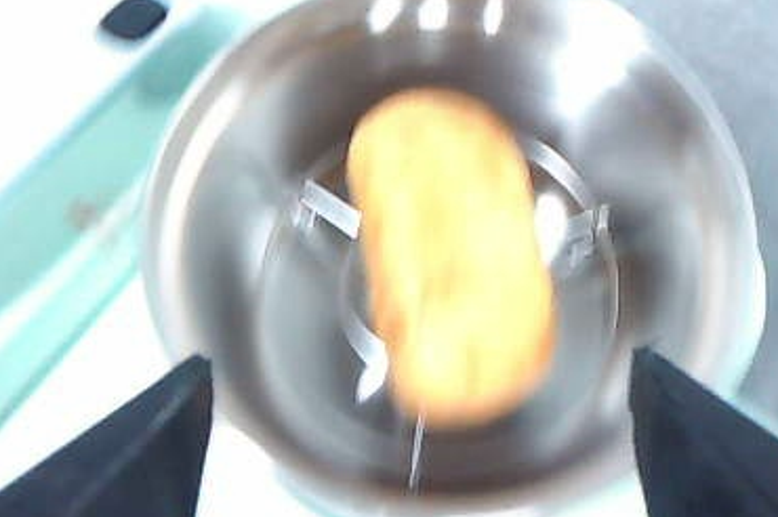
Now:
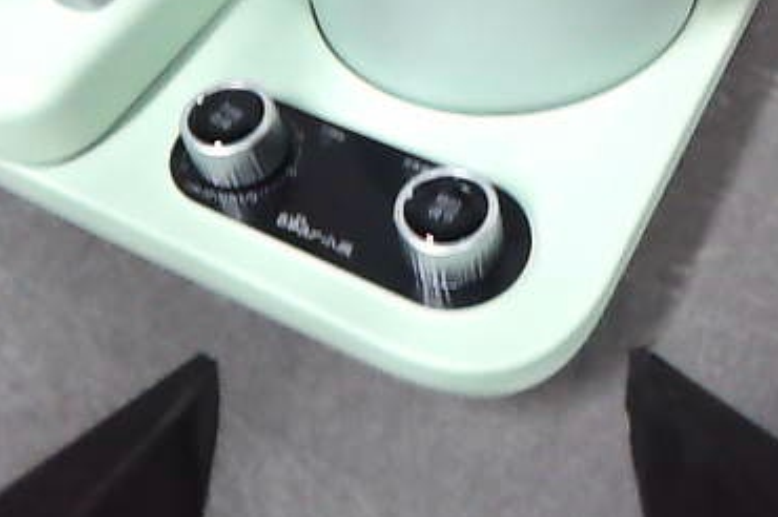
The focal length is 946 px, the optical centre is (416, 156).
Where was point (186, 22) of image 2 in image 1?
[41, 349]
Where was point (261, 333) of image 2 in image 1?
out of view
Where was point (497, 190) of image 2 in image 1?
out of view
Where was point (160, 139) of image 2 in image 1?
out of view
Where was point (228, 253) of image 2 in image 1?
out of view
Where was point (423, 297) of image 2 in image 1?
out of view
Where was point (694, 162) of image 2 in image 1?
out of view
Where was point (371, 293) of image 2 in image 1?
out of view
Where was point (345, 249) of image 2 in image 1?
out of view
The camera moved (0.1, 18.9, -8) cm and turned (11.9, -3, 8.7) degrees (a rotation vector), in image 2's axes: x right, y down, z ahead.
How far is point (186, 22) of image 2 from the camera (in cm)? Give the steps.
Match in image 1: (41, 349)
Lens distortion: small
Without the rotation = (41, 349) rotated by (-11.9, 3, -8.7) degrees = (123, 615)
Disparity in y = 615 - 22 = 593 px
Pixels from centre = 615 - 156 = 459 px
Depth = (focal length * move down - pixels from centre * move ahead) / disparity = (946 * 18.9 - 459 * (-8)) / 593 = (17879.4 - (-3672)) / 593 = 21551.4 / 593 = 36.3 cm
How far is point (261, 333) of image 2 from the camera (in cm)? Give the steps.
Match in image 1: out of view, so can't triangulate
Depth by eye ~ 35.8 cm
